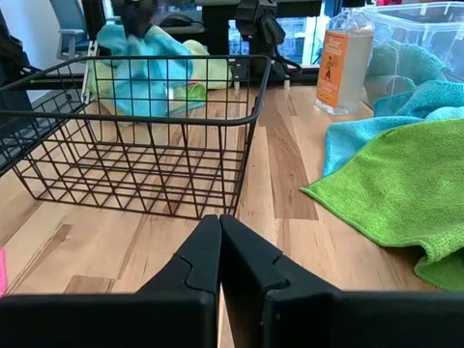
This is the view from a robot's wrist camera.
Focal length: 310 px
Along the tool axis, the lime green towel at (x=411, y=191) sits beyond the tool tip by 19 centimeters.
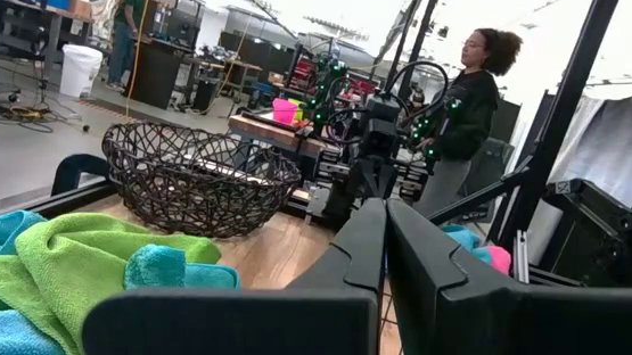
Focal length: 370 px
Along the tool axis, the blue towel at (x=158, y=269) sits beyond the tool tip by 19 centimeters.
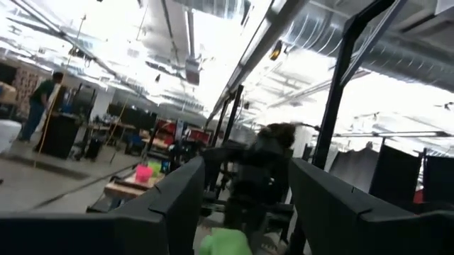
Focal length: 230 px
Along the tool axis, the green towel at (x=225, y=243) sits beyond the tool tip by 18 centimeters.
